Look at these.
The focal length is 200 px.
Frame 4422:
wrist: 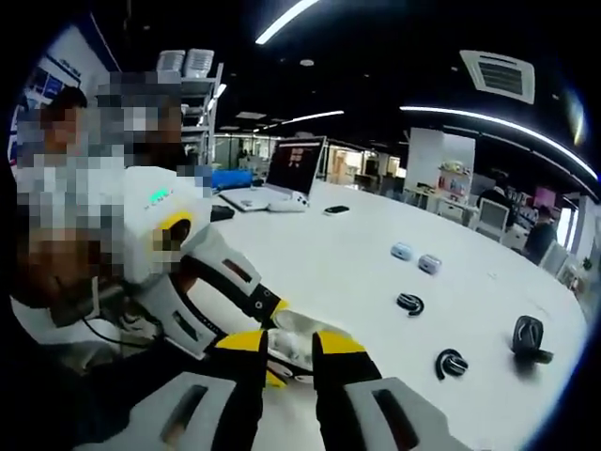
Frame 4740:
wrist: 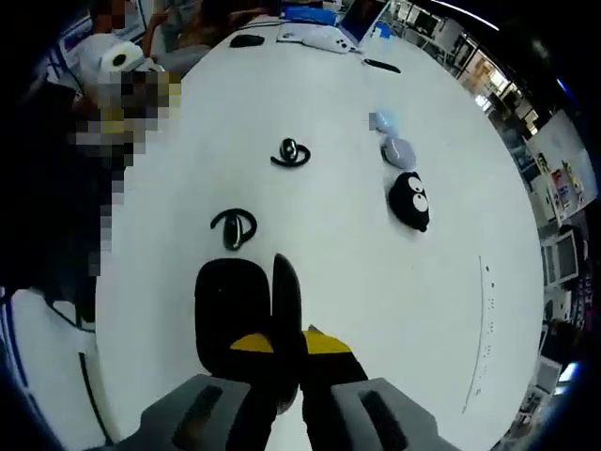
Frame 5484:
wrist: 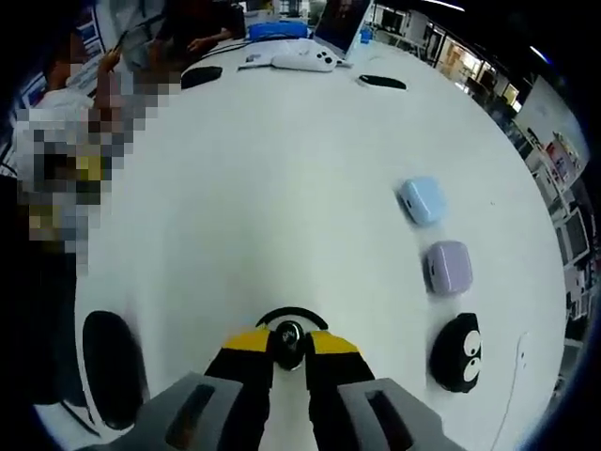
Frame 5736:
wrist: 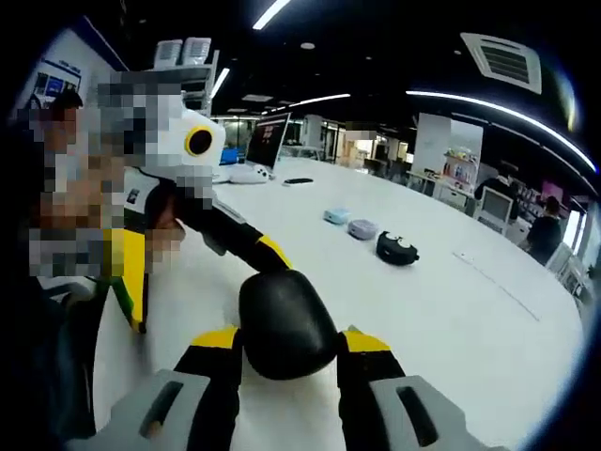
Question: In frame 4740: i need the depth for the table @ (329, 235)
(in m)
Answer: 0.206 m

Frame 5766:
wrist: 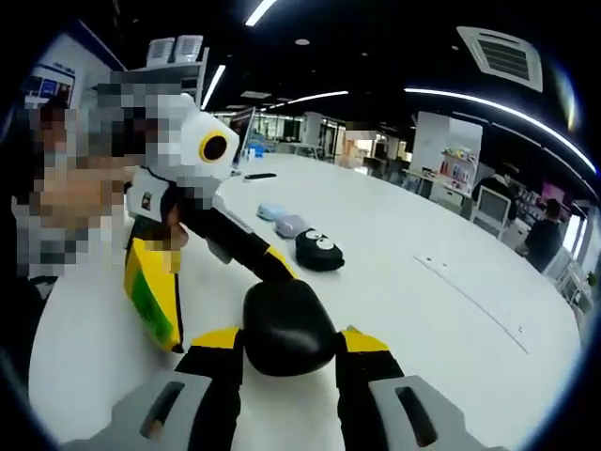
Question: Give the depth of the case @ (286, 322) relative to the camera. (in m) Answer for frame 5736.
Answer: 0.103 m

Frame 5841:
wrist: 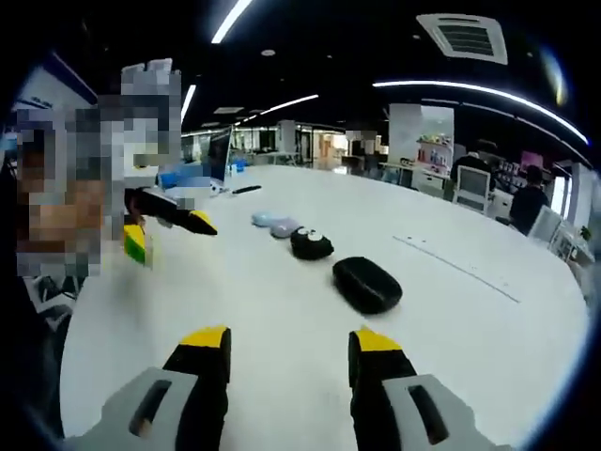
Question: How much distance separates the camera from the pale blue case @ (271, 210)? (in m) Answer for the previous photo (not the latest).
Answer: 0.351 m

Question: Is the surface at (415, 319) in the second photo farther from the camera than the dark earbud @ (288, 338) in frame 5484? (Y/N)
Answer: Y

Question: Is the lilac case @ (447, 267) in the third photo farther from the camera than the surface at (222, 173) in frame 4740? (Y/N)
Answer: N

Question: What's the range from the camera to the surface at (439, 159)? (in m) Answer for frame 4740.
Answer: 0.266 m

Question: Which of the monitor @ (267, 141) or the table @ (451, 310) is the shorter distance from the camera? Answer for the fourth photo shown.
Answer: the table

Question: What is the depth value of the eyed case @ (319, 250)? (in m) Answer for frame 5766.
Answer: 0.233 m

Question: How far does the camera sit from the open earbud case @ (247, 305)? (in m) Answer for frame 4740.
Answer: 0.128 m

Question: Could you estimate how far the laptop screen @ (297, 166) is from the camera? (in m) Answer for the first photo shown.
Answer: 0.744 m

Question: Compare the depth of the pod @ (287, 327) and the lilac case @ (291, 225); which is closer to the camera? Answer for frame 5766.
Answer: the pod

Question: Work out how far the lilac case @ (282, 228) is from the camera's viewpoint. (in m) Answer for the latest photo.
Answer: 0.351 m

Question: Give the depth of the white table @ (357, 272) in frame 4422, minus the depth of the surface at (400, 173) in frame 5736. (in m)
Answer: -4.255 m

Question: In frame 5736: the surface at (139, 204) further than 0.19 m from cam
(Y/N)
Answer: N

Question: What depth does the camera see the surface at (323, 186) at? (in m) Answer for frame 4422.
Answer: 1.277 m

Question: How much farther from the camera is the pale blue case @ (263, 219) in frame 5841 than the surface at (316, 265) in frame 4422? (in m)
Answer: 0.073 m

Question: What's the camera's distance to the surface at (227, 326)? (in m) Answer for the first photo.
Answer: 0.189 m

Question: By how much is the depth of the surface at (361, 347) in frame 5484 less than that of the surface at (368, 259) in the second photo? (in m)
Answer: 0.079 m

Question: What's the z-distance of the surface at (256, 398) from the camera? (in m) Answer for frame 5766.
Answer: 0.102 m

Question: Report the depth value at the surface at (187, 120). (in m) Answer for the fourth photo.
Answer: 0.117 m

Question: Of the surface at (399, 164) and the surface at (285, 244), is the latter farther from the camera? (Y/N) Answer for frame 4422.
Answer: N

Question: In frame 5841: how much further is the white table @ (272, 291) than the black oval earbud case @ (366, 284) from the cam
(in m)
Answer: 0.030 m

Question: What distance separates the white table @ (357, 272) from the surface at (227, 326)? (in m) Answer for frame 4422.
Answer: 0.220 m

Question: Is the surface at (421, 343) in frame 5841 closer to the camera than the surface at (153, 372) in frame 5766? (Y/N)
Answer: N

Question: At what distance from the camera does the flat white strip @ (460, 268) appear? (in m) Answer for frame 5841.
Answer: 0.246 m

